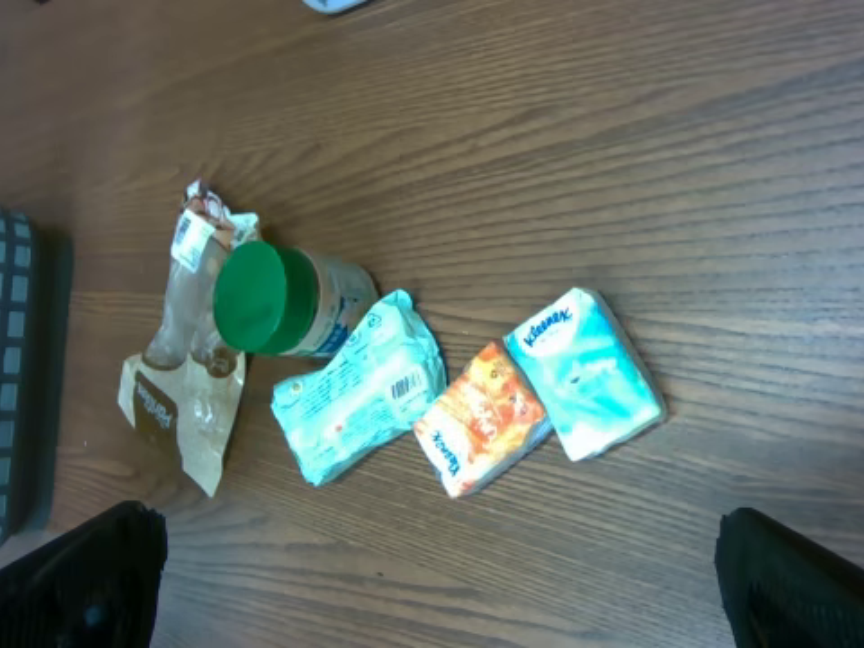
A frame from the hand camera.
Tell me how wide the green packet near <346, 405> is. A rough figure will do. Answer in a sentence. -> From the image, the width of the green packet near <346, 405> is estimated at 6 centimeters.
